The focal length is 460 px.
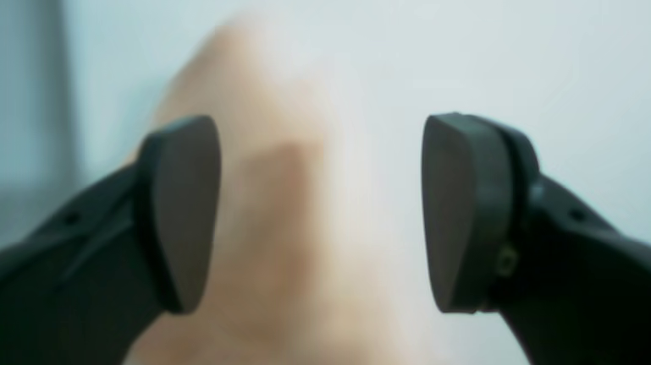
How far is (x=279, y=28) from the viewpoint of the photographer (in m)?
0.231

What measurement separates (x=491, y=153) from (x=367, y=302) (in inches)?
5.91

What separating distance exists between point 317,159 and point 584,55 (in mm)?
121

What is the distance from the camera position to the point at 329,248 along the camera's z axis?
8.85 inches

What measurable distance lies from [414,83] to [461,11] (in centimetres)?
3.5

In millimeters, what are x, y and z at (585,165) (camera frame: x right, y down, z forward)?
(99, -7, 174)

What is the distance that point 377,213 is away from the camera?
214 millimetres

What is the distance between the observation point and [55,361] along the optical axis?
0.230 feet

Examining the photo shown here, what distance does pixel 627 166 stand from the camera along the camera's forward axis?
168 mm

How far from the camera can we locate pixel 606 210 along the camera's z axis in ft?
0.561

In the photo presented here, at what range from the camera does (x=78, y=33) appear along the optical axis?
0.298m

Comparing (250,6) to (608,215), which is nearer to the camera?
(608,215)

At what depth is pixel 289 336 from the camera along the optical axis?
0.753 feet

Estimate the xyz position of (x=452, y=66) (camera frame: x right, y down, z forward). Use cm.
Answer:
(5.4, -4.9, 19.3)

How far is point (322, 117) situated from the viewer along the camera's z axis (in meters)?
0.223

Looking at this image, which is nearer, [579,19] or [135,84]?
[579,19]

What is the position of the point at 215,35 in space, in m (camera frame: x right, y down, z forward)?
(-0.060, -0.080, 0.249)

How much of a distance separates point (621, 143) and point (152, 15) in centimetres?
24.8

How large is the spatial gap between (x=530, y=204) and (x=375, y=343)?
15.7cm

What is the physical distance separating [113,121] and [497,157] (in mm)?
263

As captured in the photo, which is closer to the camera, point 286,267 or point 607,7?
point 607,7
